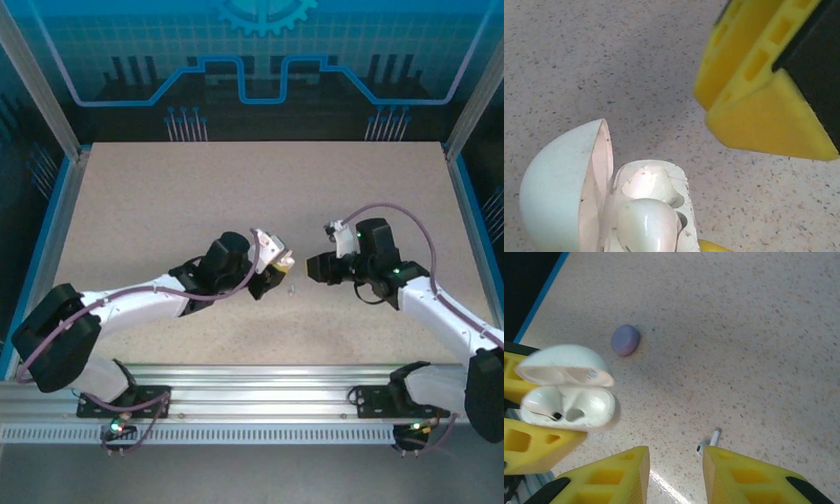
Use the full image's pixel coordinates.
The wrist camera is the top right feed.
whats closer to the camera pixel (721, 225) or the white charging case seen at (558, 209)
the white charging case seen at (558, 209)
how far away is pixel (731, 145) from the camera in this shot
12 centimeters
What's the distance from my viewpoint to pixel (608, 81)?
30 centimeters
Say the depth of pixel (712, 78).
14 centimeters
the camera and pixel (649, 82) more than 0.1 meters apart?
yes
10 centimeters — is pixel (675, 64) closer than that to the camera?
no
